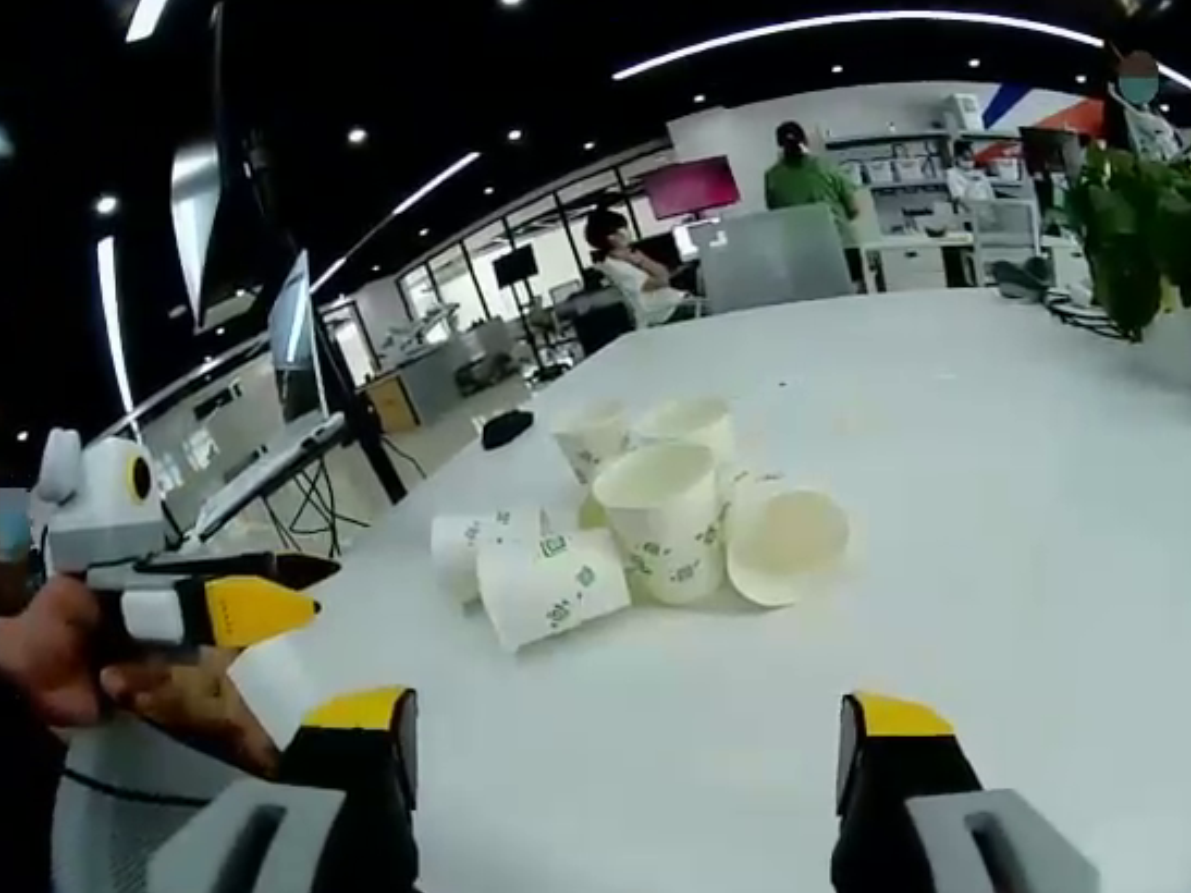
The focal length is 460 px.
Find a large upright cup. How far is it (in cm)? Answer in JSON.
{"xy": [660, 519], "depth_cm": 24.4}
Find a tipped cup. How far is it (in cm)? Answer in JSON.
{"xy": [787, 541], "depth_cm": 24.1}
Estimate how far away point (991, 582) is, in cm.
19.9
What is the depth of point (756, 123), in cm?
349.2
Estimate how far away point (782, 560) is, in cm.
24.5
